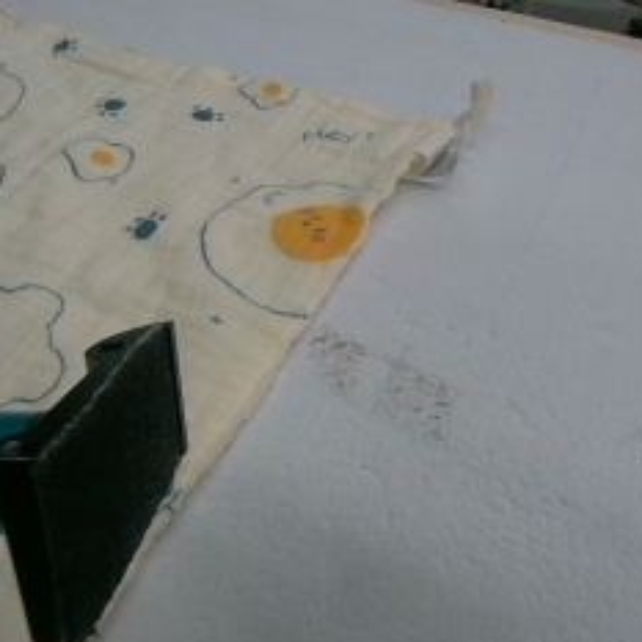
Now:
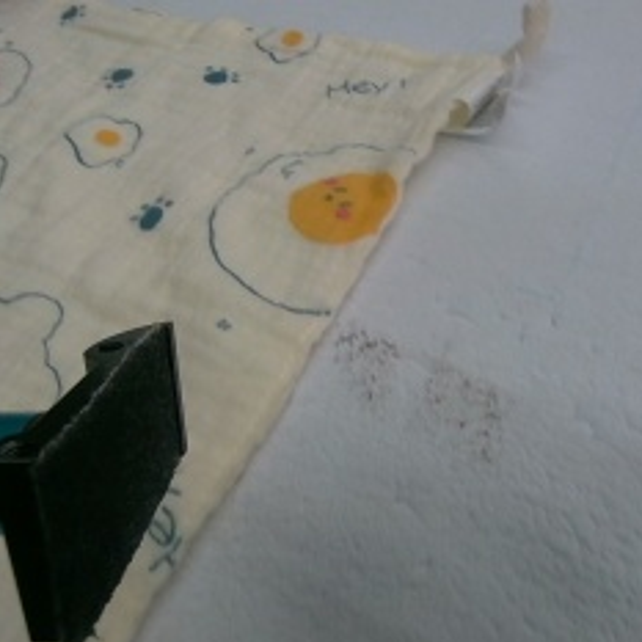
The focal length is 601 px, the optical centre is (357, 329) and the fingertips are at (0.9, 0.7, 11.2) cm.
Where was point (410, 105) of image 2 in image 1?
[376, 154]
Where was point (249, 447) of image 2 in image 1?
[237, 421]
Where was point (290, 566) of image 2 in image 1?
[273, 517]
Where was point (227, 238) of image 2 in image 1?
[216, 250]
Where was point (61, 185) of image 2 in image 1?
[59, 195]
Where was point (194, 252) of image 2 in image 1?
[187, 259]
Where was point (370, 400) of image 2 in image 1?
[341, 388]
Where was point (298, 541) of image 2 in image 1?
[280, 498]
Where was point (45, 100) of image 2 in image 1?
[40, 119]
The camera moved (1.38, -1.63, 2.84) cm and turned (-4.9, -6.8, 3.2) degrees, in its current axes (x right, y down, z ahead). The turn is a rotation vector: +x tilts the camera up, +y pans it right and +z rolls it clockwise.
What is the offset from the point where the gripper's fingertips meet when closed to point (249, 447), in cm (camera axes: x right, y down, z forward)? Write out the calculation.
In image 1: (237, 421)
Lens distortion: small
With the camera's turn undone = (237, 421) rotated by (4.9, 6.8, -3.2) degrees = (314, 372)
Shift in y = 372 - 447 = -75 px
Pixels from centre = 372 - 329 = 43 px
Depth = (focal length * move down - pixels from centre * move ahead) / shift = (601 * (-1.63) - 43 * 2.84) / (-75) = (-979.63 - 122.12) / (-75) = -1101.75 / (-75) = 14.7 cm
Right of the camera = (x - centre x) * depth / focal length = (249 - 357) * 14.7 / 601 = -2.6 cm
Down from the camera = (y - centre y) * depth / focal length = (447 - 329) * 14.7 / 601 = 2.9 cm
Offset = (right, down, depth) - fingertips = (-2.6, 2.9, 14.7) - (0.9, 0.7, 11.2) = (-3.5, 2.2, 3.5) cm
Between the fingers? no
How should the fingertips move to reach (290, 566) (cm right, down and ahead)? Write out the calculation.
In image 1: (273, 517)
Lens distortion: small
With the camera's turn undone = (273, 517) rotated by (4.9, 6.8, -3.2) degrees = (355, 463)
Shift in y = 463 - 566 = -103 px
Pixels from centre = 463 - 329 = 134 px
Depth = (focal length * move down - pixels from centre * move ahead) / shift = (601 * (-1.63) - 134 * 2.84) / (-103) = (-979.63 - 380.56) / (-103) = -1360.19 / (-103) = 13.2 cm
Right of the camera = (x - centre x) * depth / focal length = (290 - 357) * 13.2 / 601 = -1.5 cm
Down from the camera = (y - centre y) * depth / focal length = (566 - 329) * 13.2 / 601 = 5.2 cm
Offset = (right, down, depth) - fingertips = (-1.5, 5.2, 13.2) - (0.9, 0.7, 11.2) = (-2.4, 4.5, 2.0) cm
Between the fingers? no
